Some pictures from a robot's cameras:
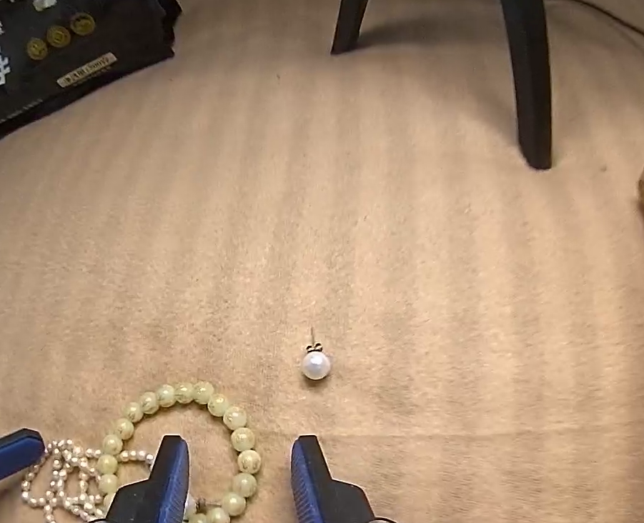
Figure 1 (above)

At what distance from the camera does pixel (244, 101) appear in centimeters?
21.0
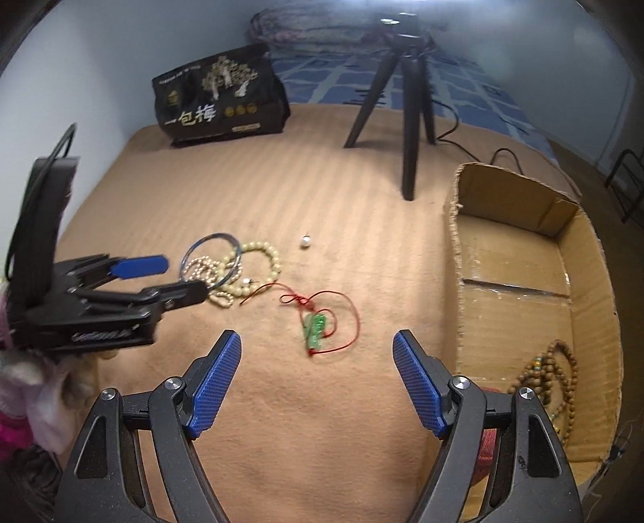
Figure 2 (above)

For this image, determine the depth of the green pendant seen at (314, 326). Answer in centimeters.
18.4
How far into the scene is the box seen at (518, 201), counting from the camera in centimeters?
17.8
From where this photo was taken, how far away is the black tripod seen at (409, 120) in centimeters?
20.2
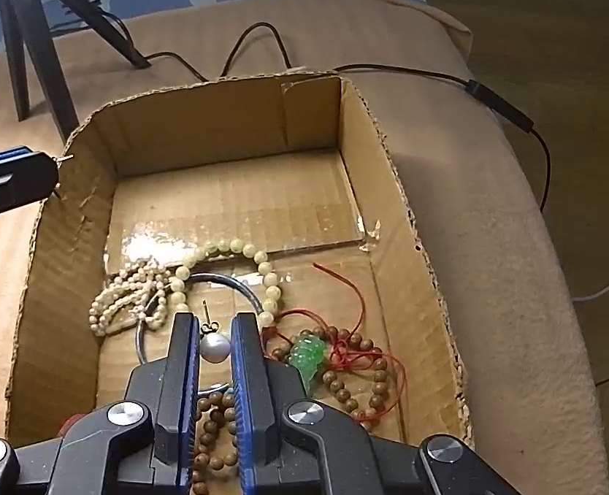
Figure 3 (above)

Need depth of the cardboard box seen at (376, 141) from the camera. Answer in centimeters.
21.9
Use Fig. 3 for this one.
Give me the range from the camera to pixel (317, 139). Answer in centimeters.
28.5
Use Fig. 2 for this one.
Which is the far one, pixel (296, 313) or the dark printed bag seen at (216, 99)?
dark printed bag seen at (216, 99)
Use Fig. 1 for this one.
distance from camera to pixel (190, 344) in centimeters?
15.0
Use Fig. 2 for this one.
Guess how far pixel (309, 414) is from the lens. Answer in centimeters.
15.1
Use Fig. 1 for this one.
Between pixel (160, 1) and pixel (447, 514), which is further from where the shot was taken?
pixel (160, 1)
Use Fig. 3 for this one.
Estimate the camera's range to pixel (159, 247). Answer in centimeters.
25.2
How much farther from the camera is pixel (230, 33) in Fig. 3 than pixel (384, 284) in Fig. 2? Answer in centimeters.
18.7
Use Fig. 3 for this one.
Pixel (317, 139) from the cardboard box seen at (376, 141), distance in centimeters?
7.3
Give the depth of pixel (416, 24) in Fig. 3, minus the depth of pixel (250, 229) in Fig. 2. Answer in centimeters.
14.8
